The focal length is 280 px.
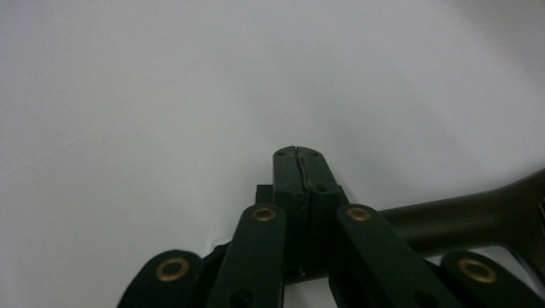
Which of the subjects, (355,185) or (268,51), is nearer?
(355,185)

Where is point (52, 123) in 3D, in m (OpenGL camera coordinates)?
(-0.104, 0.014, -0.131)

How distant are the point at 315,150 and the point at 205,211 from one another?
0.172 ft

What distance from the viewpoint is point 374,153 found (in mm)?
121

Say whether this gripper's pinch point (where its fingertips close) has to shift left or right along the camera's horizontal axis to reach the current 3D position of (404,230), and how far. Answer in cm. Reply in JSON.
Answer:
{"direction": "right", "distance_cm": 3.0}

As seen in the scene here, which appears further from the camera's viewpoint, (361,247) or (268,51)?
(268,51)

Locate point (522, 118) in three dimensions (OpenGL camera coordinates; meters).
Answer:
(0.111, 0.016, -0.123)

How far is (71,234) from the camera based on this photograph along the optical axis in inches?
4.51

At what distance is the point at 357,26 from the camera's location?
14.3cm

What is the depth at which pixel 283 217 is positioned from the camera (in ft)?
0.229

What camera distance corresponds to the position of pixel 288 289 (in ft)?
0.283

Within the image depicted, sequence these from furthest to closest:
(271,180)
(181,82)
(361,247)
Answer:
(181,82)
(271,180)
(361,247)

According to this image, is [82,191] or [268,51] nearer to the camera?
[82,191]

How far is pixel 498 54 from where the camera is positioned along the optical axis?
135mm

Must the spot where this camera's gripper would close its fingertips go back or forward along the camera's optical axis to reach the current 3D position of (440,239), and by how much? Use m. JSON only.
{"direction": "back", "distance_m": 0.031}

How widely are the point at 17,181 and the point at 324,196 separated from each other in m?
0.136

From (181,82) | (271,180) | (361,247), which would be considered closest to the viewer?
(361,247)

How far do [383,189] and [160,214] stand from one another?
9.3 centimetres

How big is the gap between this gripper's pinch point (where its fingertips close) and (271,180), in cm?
1.1

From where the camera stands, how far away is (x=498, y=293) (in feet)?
0.163

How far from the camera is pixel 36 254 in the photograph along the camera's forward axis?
4.42 inches

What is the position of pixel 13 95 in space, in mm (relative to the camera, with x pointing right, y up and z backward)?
(-128, 29, -137)

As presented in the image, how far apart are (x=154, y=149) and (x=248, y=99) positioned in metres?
0.048

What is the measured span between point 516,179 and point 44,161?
205mm

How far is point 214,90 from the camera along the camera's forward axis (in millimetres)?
134

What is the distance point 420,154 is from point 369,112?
2.9 centimetres

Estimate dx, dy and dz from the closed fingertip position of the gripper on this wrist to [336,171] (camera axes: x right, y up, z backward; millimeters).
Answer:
(18, -1, -7)
